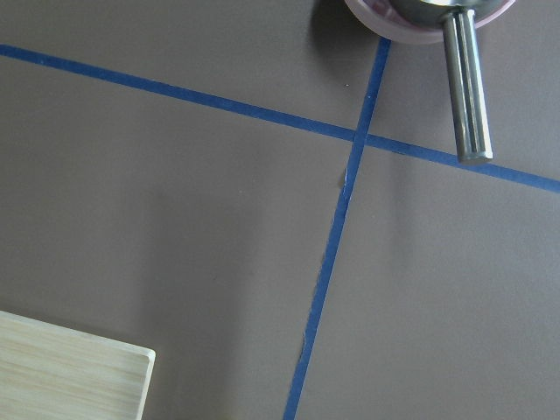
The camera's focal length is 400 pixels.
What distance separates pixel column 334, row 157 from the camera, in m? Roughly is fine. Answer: 0.36
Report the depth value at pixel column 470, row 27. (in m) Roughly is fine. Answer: 0.25
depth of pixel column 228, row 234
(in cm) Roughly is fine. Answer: 36
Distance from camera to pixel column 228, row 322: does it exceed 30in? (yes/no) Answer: No.
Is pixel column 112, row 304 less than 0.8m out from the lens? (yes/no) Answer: Yes.
